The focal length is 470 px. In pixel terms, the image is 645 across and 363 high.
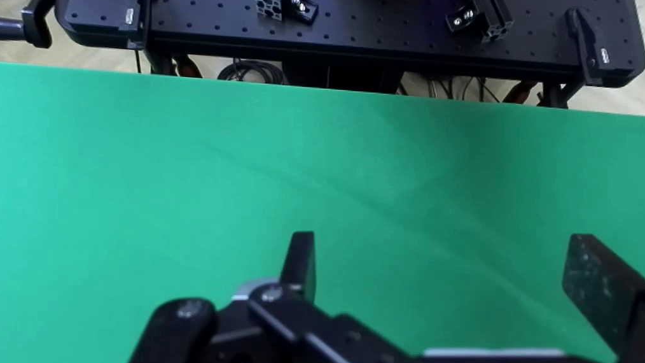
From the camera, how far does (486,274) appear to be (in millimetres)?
441

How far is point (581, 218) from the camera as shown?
0.464 m

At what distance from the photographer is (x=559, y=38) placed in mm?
543

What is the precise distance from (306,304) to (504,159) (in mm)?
426

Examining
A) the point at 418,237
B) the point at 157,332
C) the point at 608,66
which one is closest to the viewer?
the point at 157,332

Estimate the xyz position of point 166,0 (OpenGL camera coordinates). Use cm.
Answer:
(-17.1, 20.0, -53.8)

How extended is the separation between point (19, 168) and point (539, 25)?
0.581 meters

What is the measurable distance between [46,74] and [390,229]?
0.387 metres

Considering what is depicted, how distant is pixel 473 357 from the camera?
9.4 centimetres

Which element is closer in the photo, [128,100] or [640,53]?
[128,100]

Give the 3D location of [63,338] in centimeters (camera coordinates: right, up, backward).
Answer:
(-22.1, -13.5, -41.3)

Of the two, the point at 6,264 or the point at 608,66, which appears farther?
the point at 608,66

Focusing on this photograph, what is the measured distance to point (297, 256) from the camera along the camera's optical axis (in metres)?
0.138

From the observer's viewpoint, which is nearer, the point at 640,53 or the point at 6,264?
the point at 6,264

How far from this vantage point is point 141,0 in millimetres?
525

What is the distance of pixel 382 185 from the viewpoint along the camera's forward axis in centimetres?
47.2

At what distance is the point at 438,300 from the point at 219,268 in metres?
0.207

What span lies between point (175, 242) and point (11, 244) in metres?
0.143

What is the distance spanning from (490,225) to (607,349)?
15.6 centimetres

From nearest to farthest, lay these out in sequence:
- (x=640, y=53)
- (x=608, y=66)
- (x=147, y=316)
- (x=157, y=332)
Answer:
1. (x=157, y=332)
2. (x=147, y=316)
3. (x=608, y=66)
4. (x=640, y=53)

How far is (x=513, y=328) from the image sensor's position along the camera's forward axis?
1.387ft

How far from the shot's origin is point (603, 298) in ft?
0.425

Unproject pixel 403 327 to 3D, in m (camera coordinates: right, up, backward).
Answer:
(0.075, -0.135, -0.421)
